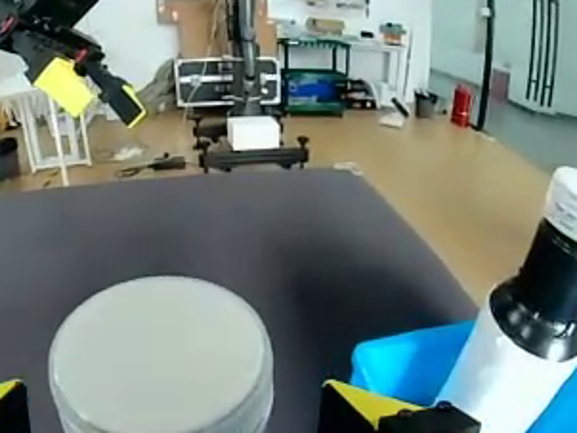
What is the distance between the camera and the point at 442,210, in feet? Roughly is fine.
Answer: About 7 feet.
Depth-wise, how much farther is the point at 507,149 than the point at 446,233, in feet? Roughly is fine.
Answer: About 5 feet.
Where along the depth axis is the point at 260,12, counting from the camera, in feet? Roughly is fine.
Answer: About 11 feet.
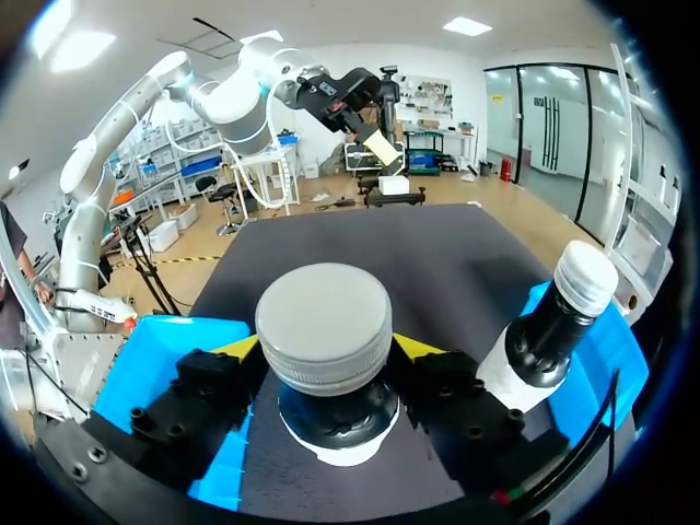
What is the distance between the camera and the point at 494,139, in feet? Roughly is fine.
Answer: About 11 feet.
Depth-wise, how much farther is the point at 450,130 than the point at 480,196, in feet? Roughly is fine.
Answer: About 3 feet.
